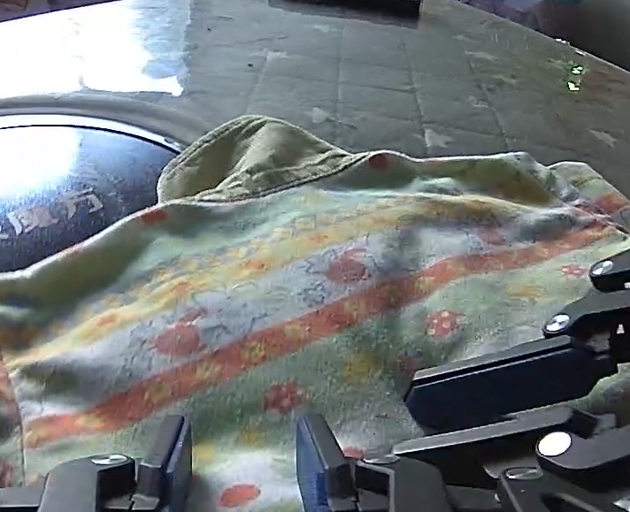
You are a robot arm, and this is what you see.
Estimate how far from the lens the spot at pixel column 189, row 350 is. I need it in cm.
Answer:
The depth is 19.9 cm.
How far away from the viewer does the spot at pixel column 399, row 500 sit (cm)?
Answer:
It's 9.4 cm away.
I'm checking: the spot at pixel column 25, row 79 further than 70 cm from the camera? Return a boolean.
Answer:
False
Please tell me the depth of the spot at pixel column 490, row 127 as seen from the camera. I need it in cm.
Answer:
42.5 cm from the camera.
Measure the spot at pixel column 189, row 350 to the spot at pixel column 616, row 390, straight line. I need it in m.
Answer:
Just about 0.140 m.
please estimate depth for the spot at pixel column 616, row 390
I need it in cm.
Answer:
Its depth is about 20.0 cm.
